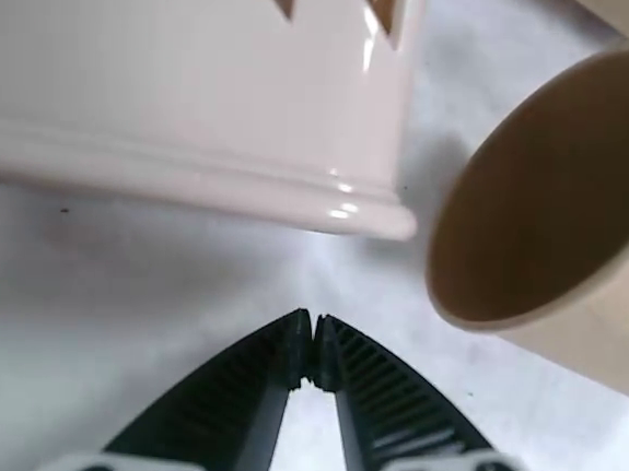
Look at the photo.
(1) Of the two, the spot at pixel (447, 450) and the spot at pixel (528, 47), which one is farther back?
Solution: The spot at pixel (528, 47)
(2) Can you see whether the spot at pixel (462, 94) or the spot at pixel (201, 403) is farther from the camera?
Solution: The spot at pixel (462, 94)
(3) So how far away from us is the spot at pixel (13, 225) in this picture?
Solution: 14.2 centimeters
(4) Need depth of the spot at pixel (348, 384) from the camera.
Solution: 10.1 centimeters
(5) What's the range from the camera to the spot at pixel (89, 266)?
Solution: 14.7 centimeters
